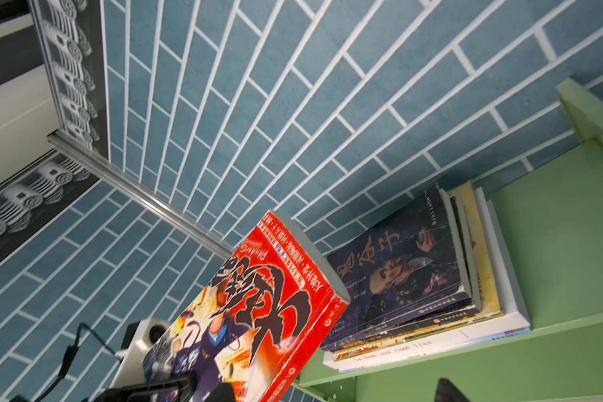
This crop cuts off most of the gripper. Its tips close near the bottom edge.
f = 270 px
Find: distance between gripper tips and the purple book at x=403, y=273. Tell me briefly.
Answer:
23.5 cm.
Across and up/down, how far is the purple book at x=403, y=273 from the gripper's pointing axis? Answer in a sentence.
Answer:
You'd move 8.8 cm right and 8.4 cm down.
